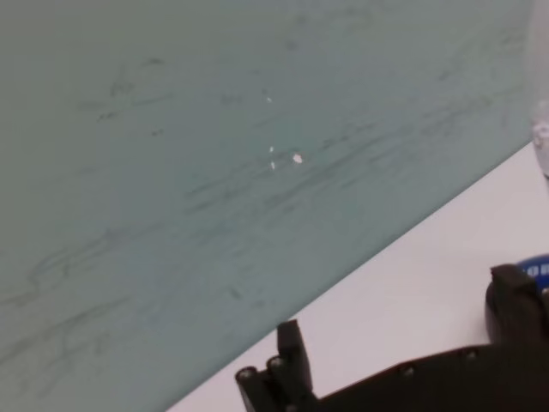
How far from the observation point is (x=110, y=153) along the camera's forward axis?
375mm

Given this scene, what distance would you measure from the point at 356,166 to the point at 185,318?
21.8 centimetres

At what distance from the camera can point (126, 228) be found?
383 mm

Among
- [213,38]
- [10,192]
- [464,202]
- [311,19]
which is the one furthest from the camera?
[464,202]

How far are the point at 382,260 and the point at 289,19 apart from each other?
23.8cm

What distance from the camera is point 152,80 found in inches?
15.36

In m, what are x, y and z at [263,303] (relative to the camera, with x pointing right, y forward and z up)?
(-0.015, 0.451, -0.077)

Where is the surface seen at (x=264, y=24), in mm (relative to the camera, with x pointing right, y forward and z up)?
(-13, 441, 162)

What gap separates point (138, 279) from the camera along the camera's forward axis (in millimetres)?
390

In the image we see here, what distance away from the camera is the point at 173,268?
0.40 meters

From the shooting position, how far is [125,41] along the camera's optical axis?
37.9cm

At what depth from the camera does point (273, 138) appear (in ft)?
1.48

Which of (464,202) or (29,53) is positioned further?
(464,202)

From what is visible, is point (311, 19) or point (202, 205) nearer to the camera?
point (202, 205)

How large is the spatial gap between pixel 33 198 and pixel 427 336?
0.29 metres

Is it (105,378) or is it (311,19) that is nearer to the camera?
(105,378)

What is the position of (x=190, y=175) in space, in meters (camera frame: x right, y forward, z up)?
(-0.072, 0.409, 0.032)

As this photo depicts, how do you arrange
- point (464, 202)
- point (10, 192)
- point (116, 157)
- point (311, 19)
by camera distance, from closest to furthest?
point (10, 192), point (116, 157), point (311, 19), point (464, 202)

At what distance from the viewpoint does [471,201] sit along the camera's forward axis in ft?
1.81

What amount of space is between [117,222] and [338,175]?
212mm

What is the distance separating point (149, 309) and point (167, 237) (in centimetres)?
5.6

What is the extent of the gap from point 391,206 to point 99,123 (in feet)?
0.98

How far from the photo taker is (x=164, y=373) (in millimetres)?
403
